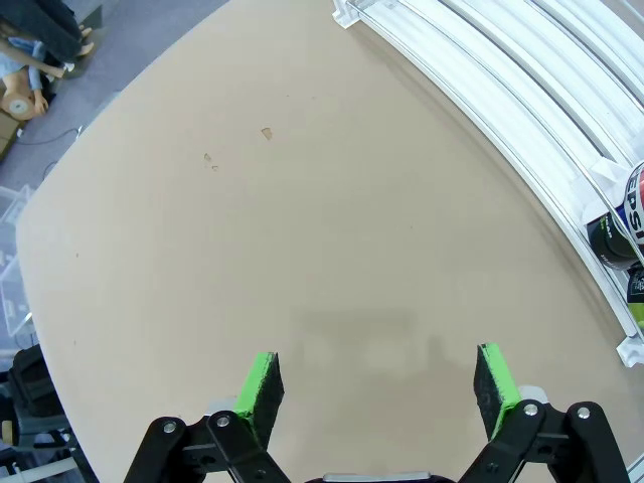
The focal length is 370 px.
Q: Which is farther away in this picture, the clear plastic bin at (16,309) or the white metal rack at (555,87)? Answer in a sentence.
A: Comparing the clear plastic bin at (16,309) with the white metal rack at (555,87), the object at greater depth is the clear plastic bin.
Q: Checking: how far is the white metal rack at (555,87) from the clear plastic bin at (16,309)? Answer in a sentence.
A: distance from the white metal rack at (555,87) to the clear plastic bin at (16,309) is roughly 2256 millimetres
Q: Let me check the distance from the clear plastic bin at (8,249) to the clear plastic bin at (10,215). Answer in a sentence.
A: The segment joining the clear plastic bin at (8,249) and the clear plastic bin at (10,215) has a length of 200 millimetres.
